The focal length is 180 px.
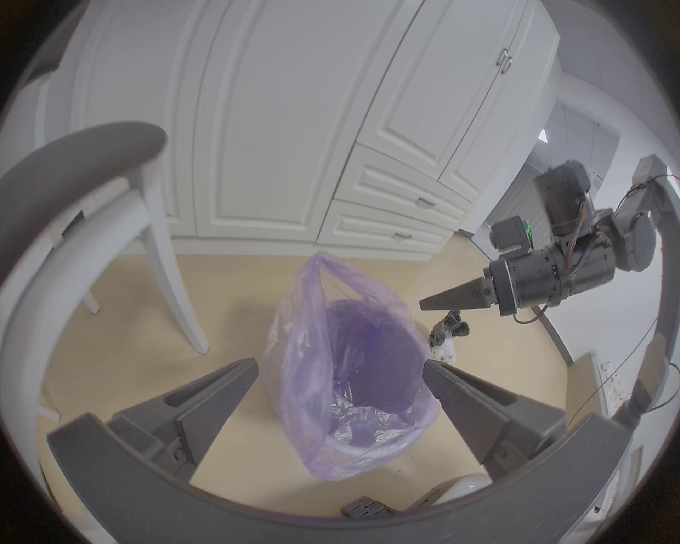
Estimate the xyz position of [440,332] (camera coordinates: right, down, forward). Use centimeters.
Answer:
(33.7, 19.8, 55.2)

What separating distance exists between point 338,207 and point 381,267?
1.285 ft

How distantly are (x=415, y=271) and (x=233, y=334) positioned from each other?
0.89 meters

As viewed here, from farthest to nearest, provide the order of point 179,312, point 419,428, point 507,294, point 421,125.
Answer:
point 421,125
point 179,312
point 419,428
point 507,294

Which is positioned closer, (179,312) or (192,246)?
(179,312)

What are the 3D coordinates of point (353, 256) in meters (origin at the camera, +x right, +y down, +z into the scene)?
(0.066, -0.074, 0.821)

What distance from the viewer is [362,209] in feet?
2.06

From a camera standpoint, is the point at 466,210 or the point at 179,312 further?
the point at 466,210

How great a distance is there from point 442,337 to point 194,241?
87.3 cm

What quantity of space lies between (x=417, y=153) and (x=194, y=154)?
0.65 meters

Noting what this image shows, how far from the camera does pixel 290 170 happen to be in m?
0.45

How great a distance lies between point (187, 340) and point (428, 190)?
36.31 inches

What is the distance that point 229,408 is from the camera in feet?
0.20

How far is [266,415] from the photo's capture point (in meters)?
0.31

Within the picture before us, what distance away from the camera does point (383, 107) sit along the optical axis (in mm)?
381

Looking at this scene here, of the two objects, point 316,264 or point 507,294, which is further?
point 316,264

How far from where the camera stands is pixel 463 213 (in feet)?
2.74

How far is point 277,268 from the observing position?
0.63 meters

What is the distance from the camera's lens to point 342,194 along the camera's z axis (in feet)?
1.82

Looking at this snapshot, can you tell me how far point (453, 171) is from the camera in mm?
618

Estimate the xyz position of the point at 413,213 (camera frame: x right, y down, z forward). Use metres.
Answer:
(0.311, -0.251, 0.715)

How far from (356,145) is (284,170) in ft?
0.69

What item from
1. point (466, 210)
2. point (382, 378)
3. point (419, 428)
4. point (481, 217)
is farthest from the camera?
point (481, 217)
